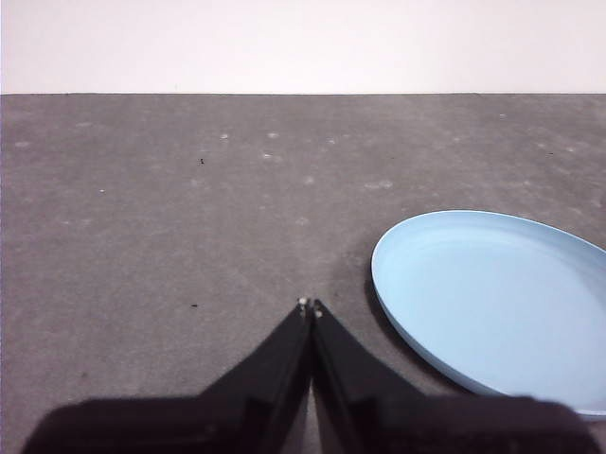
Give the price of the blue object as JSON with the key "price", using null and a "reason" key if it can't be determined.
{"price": null, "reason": "The price can't be told from the photo."}
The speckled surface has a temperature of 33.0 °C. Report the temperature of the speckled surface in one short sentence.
The speckled surface is at 33.0 °C.
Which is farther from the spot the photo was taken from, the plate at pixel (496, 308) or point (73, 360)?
plate at pixel (496, 308)
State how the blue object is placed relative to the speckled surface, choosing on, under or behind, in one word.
On
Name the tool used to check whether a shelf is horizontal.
A spirit level
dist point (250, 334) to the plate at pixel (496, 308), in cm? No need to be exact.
18
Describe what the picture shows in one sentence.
A light blue plate sits on a speckled brownish-grey surface in front of a plain pale background, with the dark fingers of a gripper at the bottom edge.
